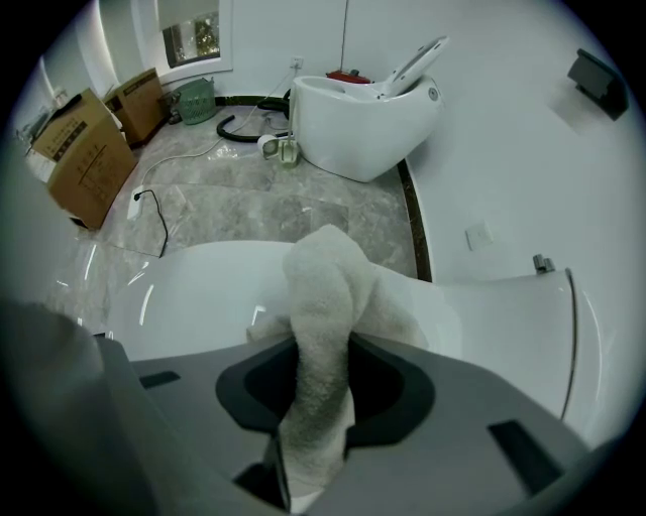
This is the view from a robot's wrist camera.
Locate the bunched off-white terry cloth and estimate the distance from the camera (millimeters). (323, 293), 96 mm
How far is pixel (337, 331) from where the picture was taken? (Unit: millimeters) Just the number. 91
